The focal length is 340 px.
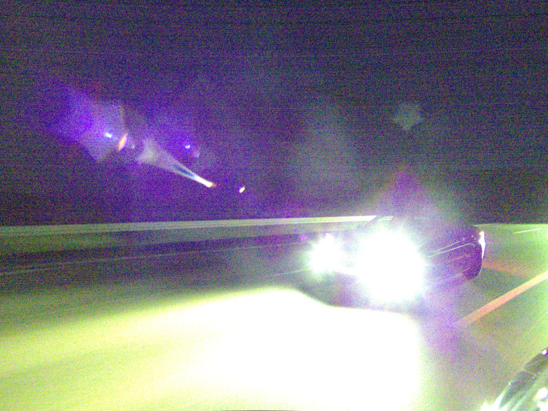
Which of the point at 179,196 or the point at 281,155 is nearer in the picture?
the point at 179,196

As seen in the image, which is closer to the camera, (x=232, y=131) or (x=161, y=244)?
(x=161, y=244)

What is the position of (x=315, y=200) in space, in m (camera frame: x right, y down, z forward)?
(2.91, -0.36, 24.29)

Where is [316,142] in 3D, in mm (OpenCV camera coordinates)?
(2896, -4174, 23416)

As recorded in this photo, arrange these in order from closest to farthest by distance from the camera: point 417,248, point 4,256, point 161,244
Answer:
point 417,248, point 4,256, point 161,244

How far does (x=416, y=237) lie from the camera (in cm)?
611

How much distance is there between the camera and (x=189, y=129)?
1764 cm

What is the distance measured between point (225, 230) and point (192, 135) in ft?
17.2

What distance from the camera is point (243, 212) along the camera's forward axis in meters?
19.5

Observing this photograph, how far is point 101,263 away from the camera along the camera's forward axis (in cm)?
857

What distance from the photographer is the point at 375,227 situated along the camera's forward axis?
7453mm

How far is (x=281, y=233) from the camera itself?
17.6m

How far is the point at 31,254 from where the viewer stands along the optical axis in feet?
32.3

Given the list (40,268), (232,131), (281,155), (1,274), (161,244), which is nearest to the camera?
(1,274)

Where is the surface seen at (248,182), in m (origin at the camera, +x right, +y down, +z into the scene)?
(-1.42, -1.22, 18.76)

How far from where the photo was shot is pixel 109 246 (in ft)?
40.5

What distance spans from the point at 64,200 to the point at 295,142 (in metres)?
13.3

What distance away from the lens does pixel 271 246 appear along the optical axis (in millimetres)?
12170

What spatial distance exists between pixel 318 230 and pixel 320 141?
1077 cm

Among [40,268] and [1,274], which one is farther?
[40,268]

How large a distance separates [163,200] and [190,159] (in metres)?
5.05

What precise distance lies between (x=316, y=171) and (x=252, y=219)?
8097mm

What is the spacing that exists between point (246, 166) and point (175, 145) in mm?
4064
